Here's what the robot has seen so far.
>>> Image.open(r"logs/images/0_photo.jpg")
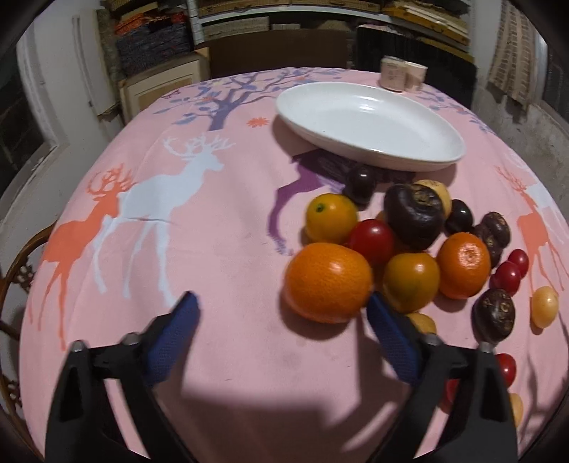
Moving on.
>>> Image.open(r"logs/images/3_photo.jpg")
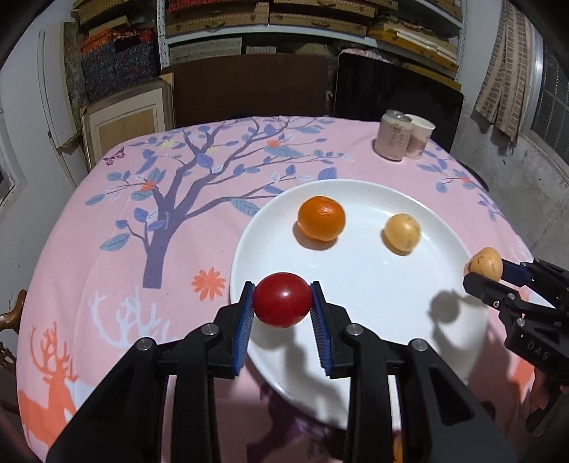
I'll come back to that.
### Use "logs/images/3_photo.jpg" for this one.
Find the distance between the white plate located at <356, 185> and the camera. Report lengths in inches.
10.0

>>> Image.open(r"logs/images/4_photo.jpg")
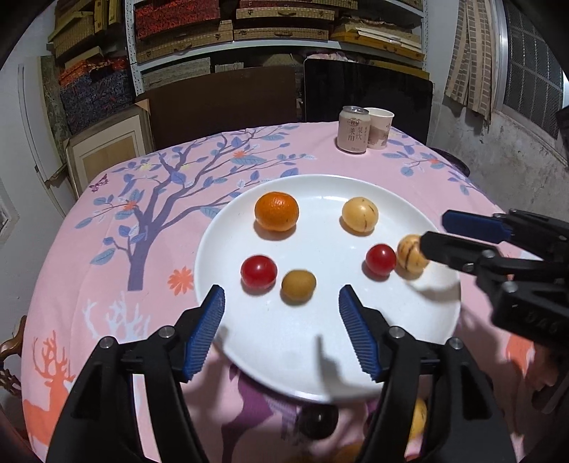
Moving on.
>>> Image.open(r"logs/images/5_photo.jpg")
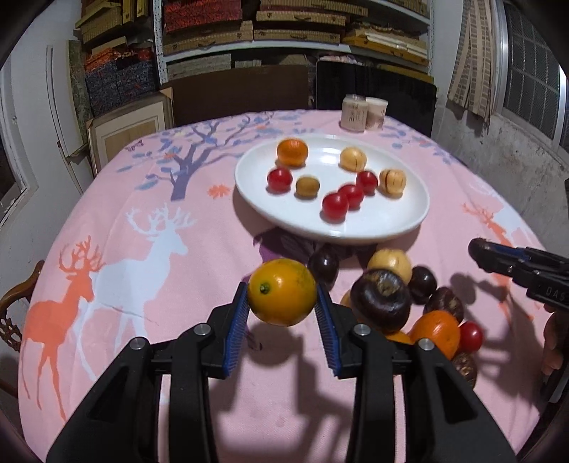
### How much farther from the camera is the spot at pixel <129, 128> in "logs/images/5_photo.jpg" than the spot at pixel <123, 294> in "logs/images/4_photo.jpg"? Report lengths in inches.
31.1

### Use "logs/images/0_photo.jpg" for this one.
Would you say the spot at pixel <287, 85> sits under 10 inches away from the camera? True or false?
false

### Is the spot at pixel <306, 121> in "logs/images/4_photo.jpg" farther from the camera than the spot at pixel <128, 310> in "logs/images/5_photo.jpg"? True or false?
true

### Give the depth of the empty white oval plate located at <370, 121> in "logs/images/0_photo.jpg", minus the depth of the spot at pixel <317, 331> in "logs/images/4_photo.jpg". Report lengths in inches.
3.9

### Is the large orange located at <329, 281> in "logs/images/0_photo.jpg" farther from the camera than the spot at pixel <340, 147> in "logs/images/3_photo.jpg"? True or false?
false

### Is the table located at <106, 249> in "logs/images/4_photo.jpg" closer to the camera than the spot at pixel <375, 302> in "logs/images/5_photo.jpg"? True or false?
false

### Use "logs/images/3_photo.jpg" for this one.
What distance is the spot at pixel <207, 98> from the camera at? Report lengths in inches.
37.3

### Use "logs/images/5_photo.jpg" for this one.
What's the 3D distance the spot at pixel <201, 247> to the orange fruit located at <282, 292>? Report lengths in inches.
5.8

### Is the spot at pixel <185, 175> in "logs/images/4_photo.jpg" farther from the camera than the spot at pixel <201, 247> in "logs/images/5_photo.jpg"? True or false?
true

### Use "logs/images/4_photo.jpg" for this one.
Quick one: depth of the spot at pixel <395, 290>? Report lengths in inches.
7.5

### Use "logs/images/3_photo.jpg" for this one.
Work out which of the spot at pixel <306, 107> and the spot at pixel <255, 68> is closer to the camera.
spot at pixel <255, 68>

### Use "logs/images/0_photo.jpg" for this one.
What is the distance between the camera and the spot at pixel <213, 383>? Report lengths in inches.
3.8

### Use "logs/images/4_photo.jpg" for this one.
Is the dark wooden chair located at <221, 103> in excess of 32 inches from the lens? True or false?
true

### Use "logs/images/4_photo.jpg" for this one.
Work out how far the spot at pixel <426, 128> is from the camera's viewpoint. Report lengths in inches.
49.7

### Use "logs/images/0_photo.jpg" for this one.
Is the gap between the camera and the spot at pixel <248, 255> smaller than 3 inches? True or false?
false

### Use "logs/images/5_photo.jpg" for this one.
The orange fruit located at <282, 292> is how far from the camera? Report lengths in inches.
3.9

